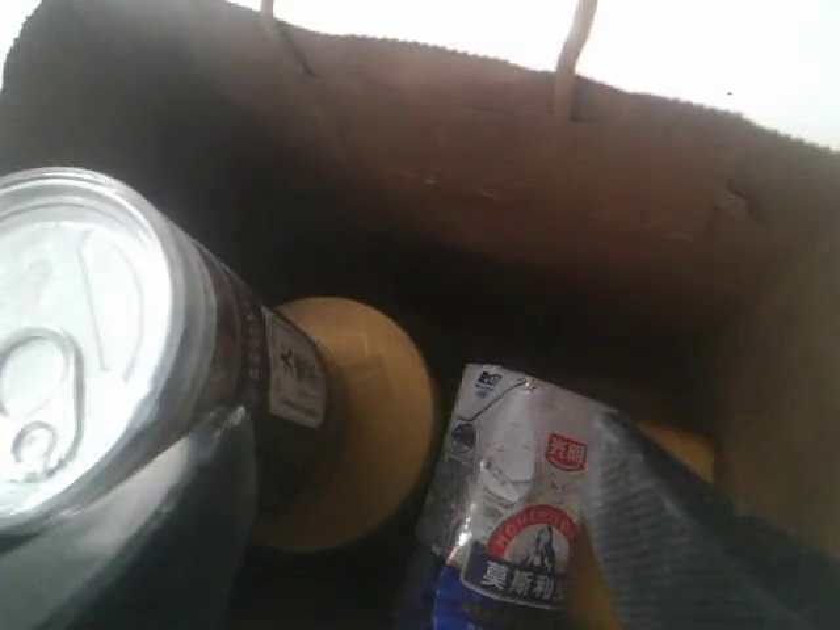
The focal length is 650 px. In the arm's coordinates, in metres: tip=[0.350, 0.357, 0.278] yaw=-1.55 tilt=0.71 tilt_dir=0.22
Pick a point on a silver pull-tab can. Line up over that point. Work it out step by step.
Silver pull-tab can: pixel (79, 341)
Going straight down, the gripper lands at: (460, 484)
Gap right in the picture ~ -0.060 m
Gap up in the picture ~ 0.019 m
Picture right, in the arm's axes = (cos(yaw), sin(yaw)) = (cos(-1.55), sin(-1.55)) = (0.021, -1.000)
Picture up, in the arm's axes = (-sin(yaw), cos(yaw)) = (1.000, 0.021)
Move = gap right * picture right + gap up * picture up = -0.060 * (0.021, -1.000) + 0.019 * (1.000, 0.021) = (0.018, 0.060) m
Target = tip + move = (0.350, 0.357) + (0.018, 0.060) = (0.368, 0.417) m
Length of the move = sqrt(0.018**2 + 0.060**2) = 0.063 m
Lined up before the move (within 0.02 m)? 0.063 >= 0.02, so no
